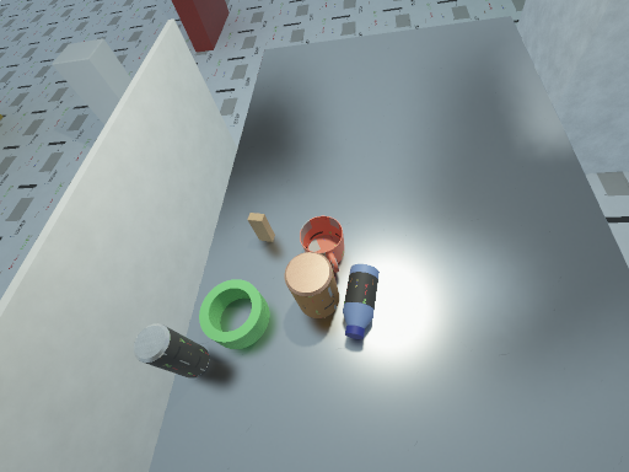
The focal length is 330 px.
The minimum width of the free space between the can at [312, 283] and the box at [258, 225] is 12 cm.
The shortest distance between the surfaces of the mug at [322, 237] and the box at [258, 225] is 7 cm.
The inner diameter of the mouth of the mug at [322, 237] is 8 cm.
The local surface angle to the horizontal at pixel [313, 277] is 0°.
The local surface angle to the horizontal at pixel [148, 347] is 0°.
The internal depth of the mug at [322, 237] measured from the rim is 6 cm.
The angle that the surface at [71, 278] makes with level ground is 90°.
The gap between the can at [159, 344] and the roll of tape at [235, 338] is 2 cm.
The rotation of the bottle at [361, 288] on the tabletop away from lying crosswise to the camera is 77°.
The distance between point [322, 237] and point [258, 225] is 13 cm.
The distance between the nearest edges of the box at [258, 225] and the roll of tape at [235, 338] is 11 cm.
